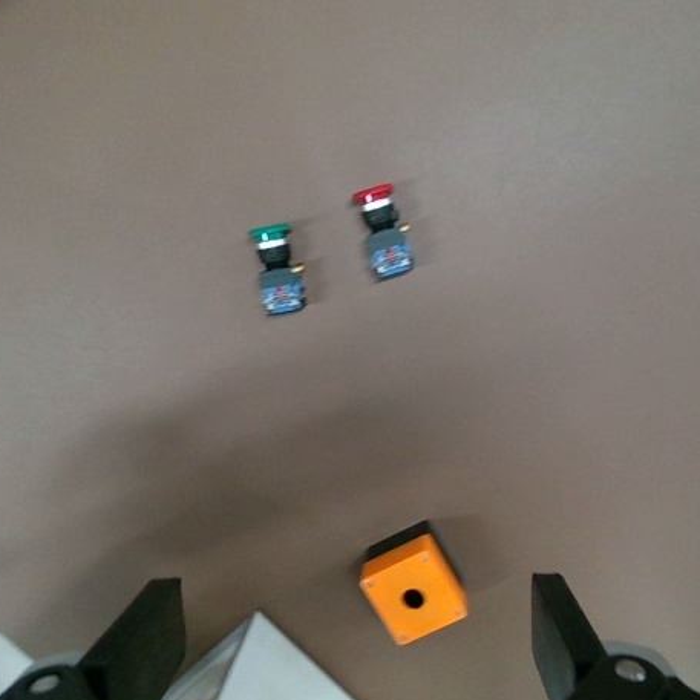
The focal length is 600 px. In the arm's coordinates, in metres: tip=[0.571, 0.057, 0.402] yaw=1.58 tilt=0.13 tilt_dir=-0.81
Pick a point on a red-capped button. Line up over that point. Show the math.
Red-capped button: at (379, 192)
Where the gripper would land: (421, 346)
Error right in the image ≈ -0.035 m
Error up in the image ≈ 0.139 m
Image right, in the arm's axes = (cos(yaw), sin(yaw)) = (cos(1.58), sin(1.58)) = (-0.009, 1.000)
Image up, in the arm's axes = (-sin(yaw), cos(yaw)) = (-1.000, -0.009)
Move = error right * image right + error up * image up = -0.035 * (-0.009, 1.000) + 0.139 * (-1.000, -0.009) = (-0.139, -0.036) m
New position = tip + move = (0.571, 0.057) + (-0.139, -0.036) = (0.432, 0.021) m
Distance to move = sqrt((-0.139)^2 + (-0.036)^2) = 0.144 m
Already lined up (within 0.02 m)? 0.144 >= 0.02, so no
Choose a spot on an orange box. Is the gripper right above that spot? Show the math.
Orange box: at (409, 581)
Where the gripper would land: (421, 346)
Error right in the image ≈ -0.008 m
Error up in the image ≈ -0.210 m
Image right, in the arm's axes = (cos(yaw), sin(yaw)) = (cos(1.58), sin(1.58)) = (-0.009, 1.000)
Image up, in the arm's axes = (-sin(yaw), cos(yaw)) = (-1.000, -0.009)
Move = error right * image right + error up * image up = -0.008 * (-0.009, 1.000) + (-0.210) * (-1.000, -0.009) = (0.210, -0.006) m
New position = tip + move = (0.571, 0.057) + (0.210, -0.006) = (0.781, 0.051) m
Distance to move = sqrt(0.210^2 + (-0.006)^2) = 0.210 m
Lined up (within 0.02 m)? 0.210 >= 0.02, so no
